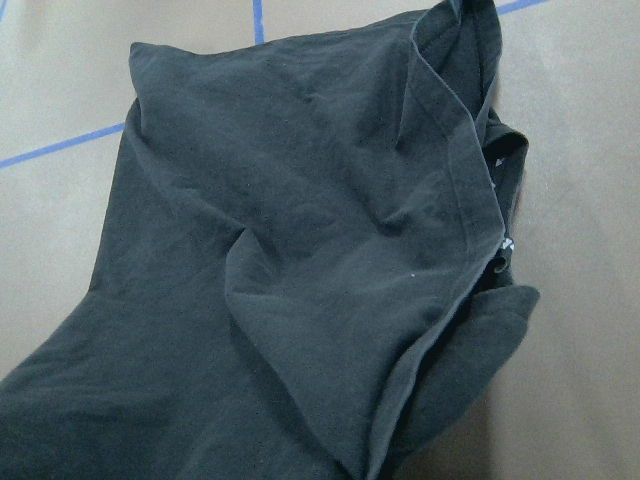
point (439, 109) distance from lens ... 13.0 inches
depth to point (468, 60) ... 14.6 inches
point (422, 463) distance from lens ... 10.6 inches
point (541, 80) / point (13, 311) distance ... 19.0 inches
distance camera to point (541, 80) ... 13.8 inches
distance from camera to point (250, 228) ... 14.2 inches
